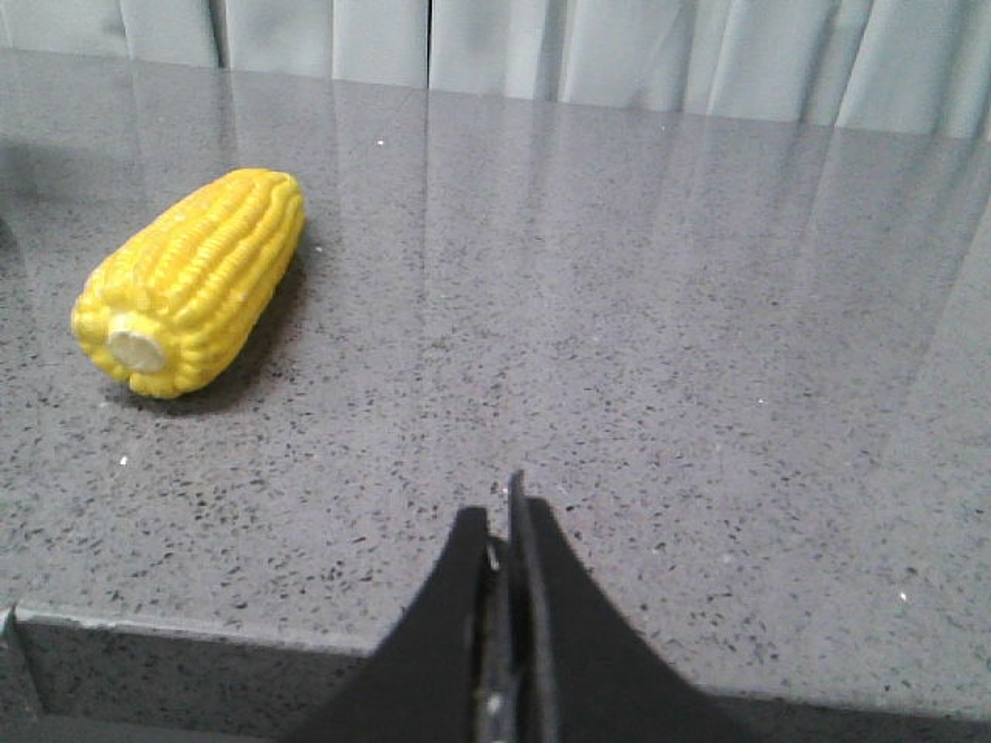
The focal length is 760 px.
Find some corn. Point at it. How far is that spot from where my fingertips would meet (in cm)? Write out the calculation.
Where the fingertips would meet: pixel (510, 562), depth ≈ 11.7 cm
Corn: pixel (171, 308), depth ≈ 23.5 cm
Forward = object depth − fingertip depth = 23.5 − 11.7 = 11.8 cm
Right of the fingertips ≈ -10.1 cm
Down from the fingertips ≈ -4.6 cm
Straight-line distance = √(forward² + right² + down²) = √(11.8² + (-10.1)² + (-4.6)²) = 16.2 cm
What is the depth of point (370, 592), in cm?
19.4
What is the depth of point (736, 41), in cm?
69.7
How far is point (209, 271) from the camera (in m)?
0.255
